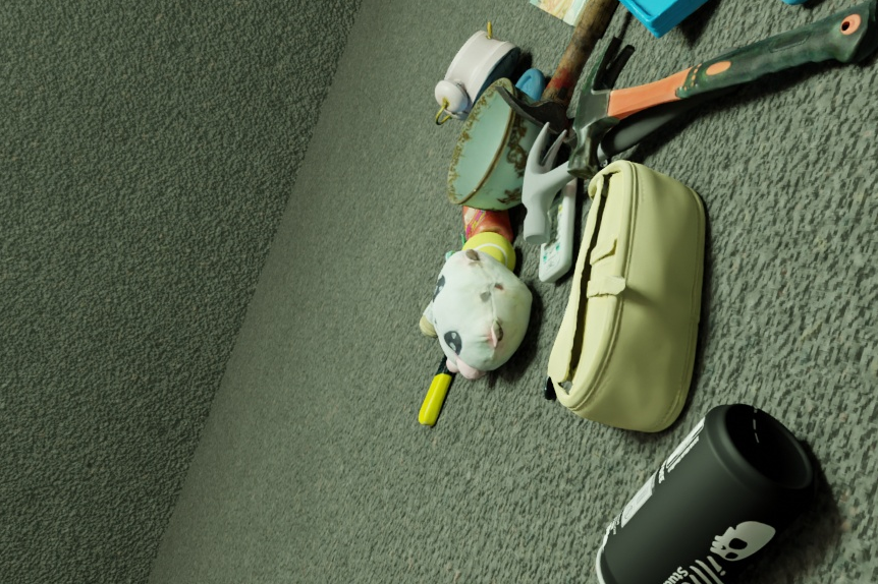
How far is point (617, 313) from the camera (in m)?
0.752
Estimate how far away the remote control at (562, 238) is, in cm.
100.7
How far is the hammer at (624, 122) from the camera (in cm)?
91.1
